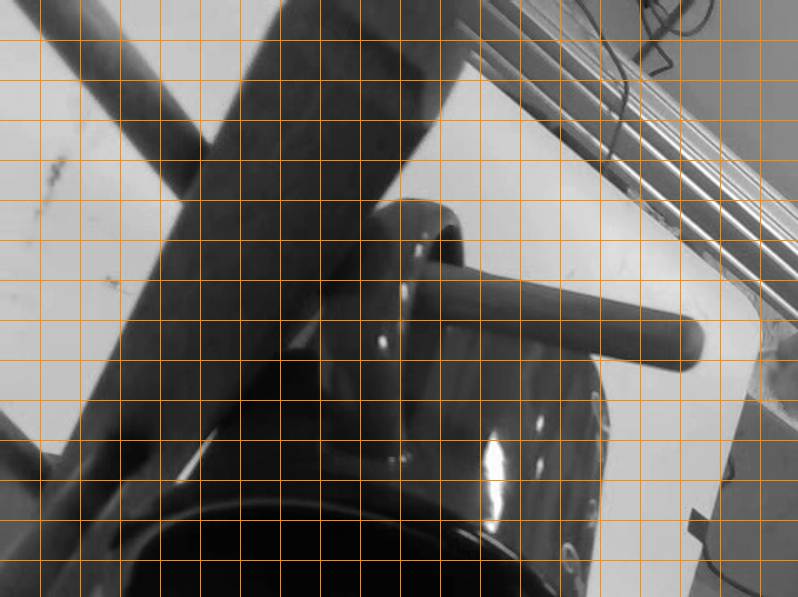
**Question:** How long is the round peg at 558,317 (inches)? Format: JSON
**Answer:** {"estimate_in": 1.8}

